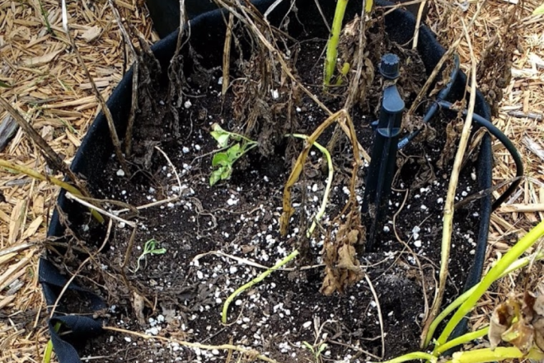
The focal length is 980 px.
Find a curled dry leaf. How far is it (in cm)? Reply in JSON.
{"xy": [343, 256], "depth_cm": 79.7}
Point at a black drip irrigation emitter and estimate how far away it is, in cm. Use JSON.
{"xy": [383, 149], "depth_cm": 81.1}
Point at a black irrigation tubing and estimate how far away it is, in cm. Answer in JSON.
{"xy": [504, 142], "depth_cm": 89.5}
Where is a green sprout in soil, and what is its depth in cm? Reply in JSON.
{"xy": [328, 182], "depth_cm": 83.6}
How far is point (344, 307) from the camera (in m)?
0.894
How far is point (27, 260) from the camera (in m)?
1.021
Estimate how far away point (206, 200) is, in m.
0.970
